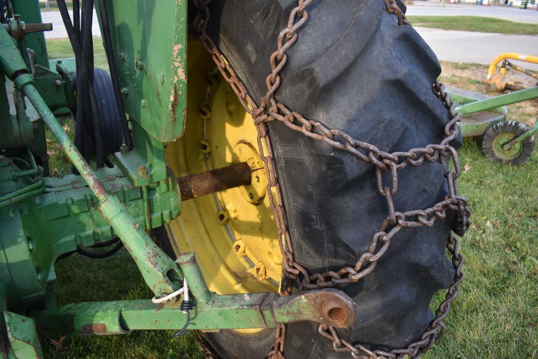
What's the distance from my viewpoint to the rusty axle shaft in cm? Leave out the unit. 220
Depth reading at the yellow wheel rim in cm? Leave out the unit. 242
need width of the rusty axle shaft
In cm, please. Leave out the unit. 7
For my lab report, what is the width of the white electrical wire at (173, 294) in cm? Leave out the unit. 1
